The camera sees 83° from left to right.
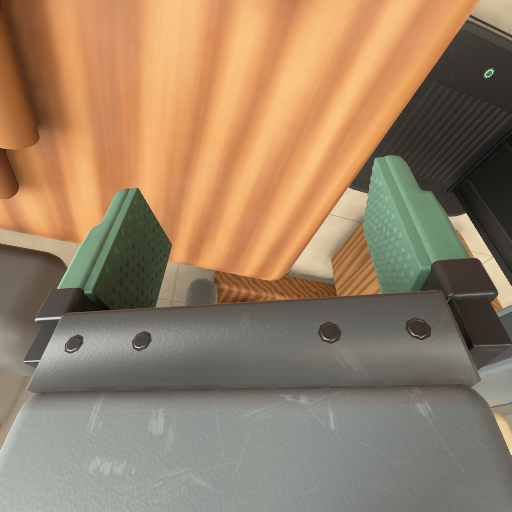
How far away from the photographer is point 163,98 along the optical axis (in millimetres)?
228

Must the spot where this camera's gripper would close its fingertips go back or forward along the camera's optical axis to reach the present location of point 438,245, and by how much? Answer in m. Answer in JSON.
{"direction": "back", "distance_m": 0.051}

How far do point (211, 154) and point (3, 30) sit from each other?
0.15 meters

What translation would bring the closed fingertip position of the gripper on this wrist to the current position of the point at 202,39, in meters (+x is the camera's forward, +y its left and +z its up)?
(0.068, 0.037, 0.126)

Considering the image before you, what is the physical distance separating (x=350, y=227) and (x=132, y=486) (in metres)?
1.48

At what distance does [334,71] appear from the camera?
21.1cm

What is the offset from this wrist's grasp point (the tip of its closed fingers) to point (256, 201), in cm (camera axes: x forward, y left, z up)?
(18.0, 0.0, 3.7)

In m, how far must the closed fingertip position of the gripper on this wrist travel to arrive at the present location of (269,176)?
0.17

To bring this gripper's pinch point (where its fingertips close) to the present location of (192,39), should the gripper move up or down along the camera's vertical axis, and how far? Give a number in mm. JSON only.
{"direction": "up", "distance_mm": 126}

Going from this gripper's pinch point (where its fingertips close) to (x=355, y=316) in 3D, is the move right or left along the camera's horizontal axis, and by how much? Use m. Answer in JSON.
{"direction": "right", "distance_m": 0.021}

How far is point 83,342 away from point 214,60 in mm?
212

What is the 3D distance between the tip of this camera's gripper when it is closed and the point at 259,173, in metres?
0.16

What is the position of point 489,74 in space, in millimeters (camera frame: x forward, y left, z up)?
(667, -539, 419)

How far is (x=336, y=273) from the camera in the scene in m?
1.50

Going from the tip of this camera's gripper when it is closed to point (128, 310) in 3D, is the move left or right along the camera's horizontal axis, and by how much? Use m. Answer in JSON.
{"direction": "left", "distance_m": 0.033}

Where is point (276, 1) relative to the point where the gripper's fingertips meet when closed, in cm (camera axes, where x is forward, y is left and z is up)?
(5.1, -1.2, 13.8)

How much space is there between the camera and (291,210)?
12.54 inches

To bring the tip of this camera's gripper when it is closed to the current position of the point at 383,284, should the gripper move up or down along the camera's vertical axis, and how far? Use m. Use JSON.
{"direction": "down", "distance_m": 0.032}

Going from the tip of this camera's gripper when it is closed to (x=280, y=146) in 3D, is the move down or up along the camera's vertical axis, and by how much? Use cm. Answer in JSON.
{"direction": "up", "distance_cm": 7.6}

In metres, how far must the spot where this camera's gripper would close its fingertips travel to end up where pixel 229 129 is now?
0.15
